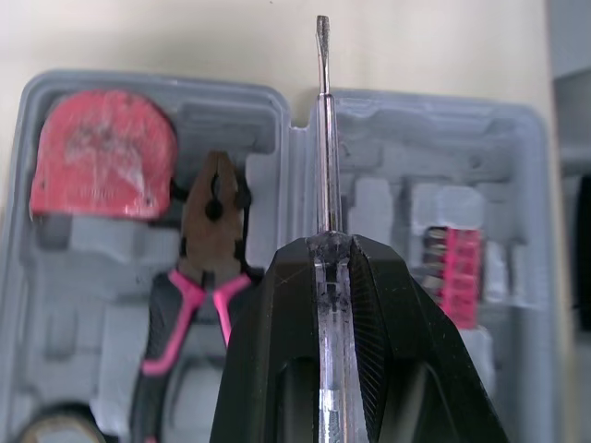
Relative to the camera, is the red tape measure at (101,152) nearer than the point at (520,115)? Yes
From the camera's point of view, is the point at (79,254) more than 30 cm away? No
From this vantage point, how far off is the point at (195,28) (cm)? Looks like 18.6 cm.
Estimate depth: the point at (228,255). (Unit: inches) 6.3 in.
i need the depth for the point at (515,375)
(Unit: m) Looks like 0.179 m.
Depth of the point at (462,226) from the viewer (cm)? Roughly 17.4 cm from the viewpoint.
